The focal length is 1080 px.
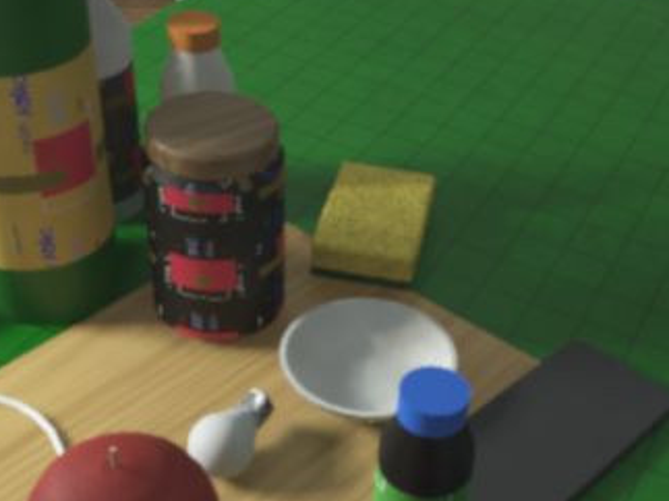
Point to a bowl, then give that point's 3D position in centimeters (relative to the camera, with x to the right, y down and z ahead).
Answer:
[361,355], at (1.6, 6.0, 61.6)

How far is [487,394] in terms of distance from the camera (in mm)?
599

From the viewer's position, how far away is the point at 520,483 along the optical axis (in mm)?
535

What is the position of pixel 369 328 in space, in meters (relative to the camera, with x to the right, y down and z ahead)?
(0.021, 0.045, 0.624)

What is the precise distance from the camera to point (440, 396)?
17.33 inches

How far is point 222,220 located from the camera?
0.571 metres

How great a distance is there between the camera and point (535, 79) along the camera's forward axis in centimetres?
90.9

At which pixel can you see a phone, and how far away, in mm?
(556,441), 559 mm

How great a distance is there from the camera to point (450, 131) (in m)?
0.833

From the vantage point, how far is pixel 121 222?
0.719 m

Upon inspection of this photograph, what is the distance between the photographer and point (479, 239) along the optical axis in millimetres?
721
